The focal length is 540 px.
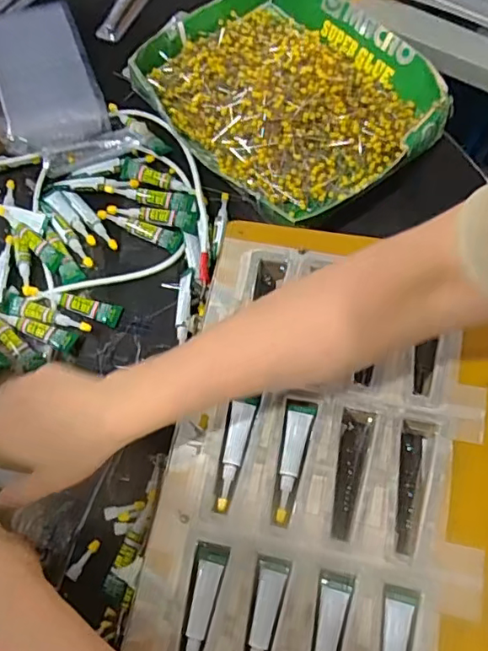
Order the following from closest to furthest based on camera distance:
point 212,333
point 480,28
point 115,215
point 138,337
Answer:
point 212,333
point 138,337
point 115,215
point 480,28

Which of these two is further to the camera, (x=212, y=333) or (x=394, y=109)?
(x=394, y=109)

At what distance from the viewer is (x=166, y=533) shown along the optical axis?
356 millimetres

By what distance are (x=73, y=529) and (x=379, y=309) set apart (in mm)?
278

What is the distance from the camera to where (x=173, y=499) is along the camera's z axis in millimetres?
366

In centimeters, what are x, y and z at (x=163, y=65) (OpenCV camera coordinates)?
(-8.5, -26.8, 58.4)

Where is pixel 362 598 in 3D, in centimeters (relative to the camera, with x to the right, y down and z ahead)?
(7.6, 17.4, 33.6)

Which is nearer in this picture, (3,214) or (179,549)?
(179,549)

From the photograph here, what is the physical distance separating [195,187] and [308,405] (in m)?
0.24

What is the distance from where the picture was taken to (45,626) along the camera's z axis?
27.3cm

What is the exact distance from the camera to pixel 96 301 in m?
0.47

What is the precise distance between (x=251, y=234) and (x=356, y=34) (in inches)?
10.34

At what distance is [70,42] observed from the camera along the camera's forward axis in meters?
0.59

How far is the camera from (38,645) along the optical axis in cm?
26.4

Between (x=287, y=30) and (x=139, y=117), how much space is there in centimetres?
17.9

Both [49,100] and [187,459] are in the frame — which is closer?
[187,459]

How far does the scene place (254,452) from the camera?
1.244 feet

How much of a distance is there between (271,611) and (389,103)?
1.533 ft

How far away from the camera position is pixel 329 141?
1.744ft

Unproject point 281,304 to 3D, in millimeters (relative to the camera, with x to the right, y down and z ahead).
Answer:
(22, -12, 333)

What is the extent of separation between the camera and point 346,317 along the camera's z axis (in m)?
0.32

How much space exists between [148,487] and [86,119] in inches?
14.45

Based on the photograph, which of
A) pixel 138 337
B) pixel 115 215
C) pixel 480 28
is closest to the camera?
pixel 138 337
